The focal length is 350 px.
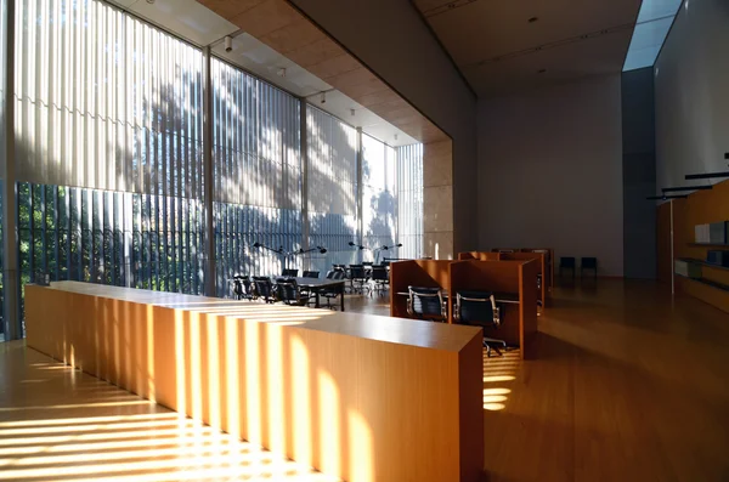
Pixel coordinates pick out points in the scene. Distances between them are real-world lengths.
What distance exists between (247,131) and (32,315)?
18.6 feet

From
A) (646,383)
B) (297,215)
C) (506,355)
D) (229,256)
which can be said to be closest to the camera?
(646,383)

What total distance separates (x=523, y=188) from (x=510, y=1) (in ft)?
22.2

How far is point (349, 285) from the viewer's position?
36.5 feet

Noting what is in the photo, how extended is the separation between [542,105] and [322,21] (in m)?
10.7

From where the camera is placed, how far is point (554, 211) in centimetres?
1216

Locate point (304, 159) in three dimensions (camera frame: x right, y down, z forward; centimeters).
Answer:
(-178, -241, 1023)

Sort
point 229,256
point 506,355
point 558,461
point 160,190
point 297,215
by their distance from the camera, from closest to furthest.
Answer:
point 558,461 < point 506,355 < point 160,190 < point 229,256 < point 297,215

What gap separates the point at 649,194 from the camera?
11.1m

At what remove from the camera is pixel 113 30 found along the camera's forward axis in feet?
20.2

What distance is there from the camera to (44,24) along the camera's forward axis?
525 centimetres

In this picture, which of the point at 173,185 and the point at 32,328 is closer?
the point at 32,328

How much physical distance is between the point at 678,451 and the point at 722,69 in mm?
7192

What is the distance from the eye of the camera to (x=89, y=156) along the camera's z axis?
5.71 metres

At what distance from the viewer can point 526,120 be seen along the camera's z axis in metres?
12.6

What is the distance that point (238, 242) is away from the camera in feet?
27.4

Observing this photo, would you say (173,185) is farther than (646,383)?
Yes

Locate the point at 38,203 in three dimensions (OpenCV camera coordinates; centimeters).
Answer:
(-493, -57, 522)

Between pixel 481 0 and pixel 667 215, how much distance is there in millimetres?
7870

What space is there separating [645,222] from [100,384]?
14035mm

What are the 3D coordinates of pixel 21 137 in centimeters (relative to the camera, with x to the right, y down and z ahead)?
(-492, -148, 495)

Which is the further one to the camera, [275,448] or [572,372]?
[572,372]

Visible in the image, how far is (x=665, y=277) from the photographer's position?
10.3m
